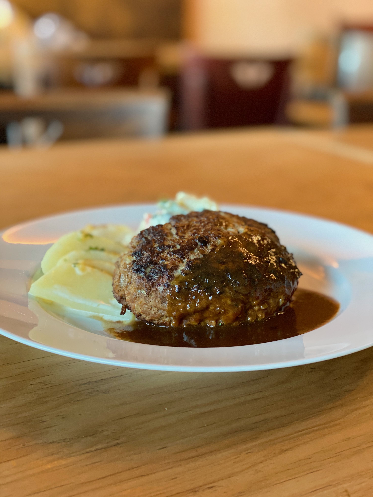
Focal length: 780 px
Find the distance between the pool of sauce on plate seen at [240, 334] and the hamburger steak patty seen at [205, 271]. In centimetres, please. Roughly 4.2 centimetres.
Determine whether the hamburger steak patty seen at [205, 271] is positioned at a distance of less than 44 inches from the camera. yes
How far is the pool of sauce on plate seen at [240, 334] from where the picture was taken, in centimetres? About 45.6 centimetres from the camera.
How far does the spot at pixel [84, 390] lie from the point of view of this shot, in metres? Maybe 0.418 metres.
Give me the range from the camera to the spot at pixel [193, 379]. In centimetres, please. The spot at pixel [193, 379] sits about 42.8 centimetres away.
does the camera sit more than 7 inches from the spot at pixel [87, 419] yes
